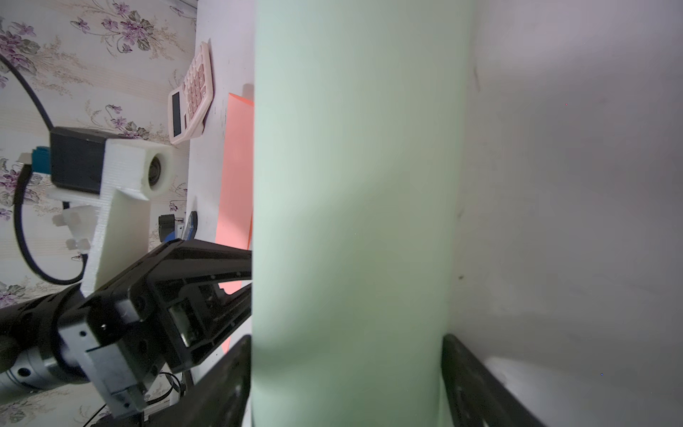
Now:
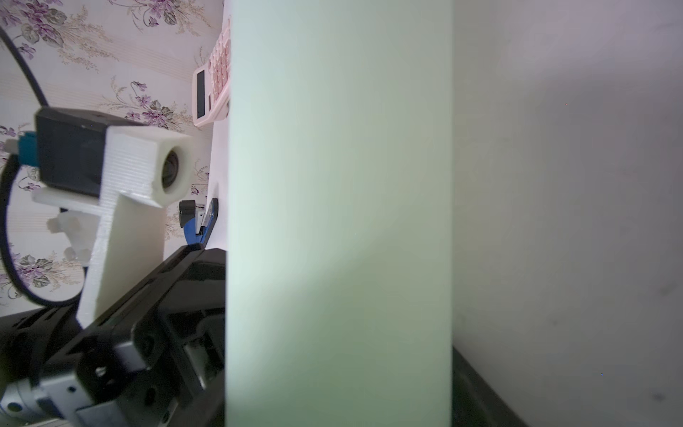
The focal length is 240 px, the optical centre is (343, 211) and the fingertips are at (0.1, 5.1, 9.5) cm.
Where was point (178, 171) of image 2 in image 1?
[160, 174]
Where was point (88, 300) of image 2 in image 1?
[89, 277]
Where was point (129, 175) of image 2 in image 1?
[123, 174]
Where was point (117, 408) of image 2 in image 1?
[118, 350]
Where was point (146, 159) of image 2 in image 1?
[136, 162]
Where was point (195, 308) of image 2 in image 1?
[177, 277]
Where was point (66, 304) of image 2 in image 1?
[71, 282]
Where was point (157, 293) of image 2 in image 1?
[146, 268]
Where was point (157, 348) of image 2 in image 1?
[148, 307]
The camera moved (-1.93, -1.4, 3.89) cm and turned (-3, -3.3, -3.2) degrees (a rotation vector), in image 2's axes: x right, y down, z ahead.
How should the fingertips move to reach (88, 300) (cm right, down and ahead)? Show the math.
In image 1: (89, 277)
Lens distortion: small
With the camera's turn undone = (89, 277) rotated by (3, 3.3, 3.2) degrees = (116, 248)
Disparity in y = 248 − 300 = -52 px
Pixels from centre = 248 − 211 = 37 px
Depth = (focal length × move down − pixels from centre × move ahead) ÷ disparity = (240 × (-1.4) − 37 × 3.89) ÷ (-52) = (-336 − 143.93) ÷ (-52) = -479.93 ÷ (-52) = 9.2 cm
Right of the camera ≈ -9.9 cm
Down from the camera ≈ 3.2 cm
From the fingertips = (right, down, depth) − fingertips = (-9.9, 3.2, 9.2) − (0.1, 5.1, 9.5) = (-10.0, -1.9, -0.3) cm
Between the fingers? no
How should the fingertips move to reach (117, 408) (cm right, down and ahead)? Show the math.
In image 1: (118, 350)
Lens distortion: small
With the camera's turn undone = (118, 350) rotated by (3, 3.3, 3.2) degrees = (142, 316)
Disparity in y = 316 − 408 = -92 px
Pixels from centre = 316 − 211 = 105 px
Depth = (focal length × move down − pixels from centre × move ahead) ÷ disparity = (240 × (-1.4) − 105 × 3.89) ÷ (-92) = (-336 − 408.45) ÷ (-92) = -744.45 ÷ (-92) = 8.1 cm
Right of the camera ≈ -7.7 cm
Down from the camera ≈ 6.2 cm
From the fingertips = (right, down, depth) − fingertips = (-7.7, 6.2, 8.1) − (0.1, 5.1, 9.5) = (-7.8, 1.1, -1.4) cm
Between the fingers? no
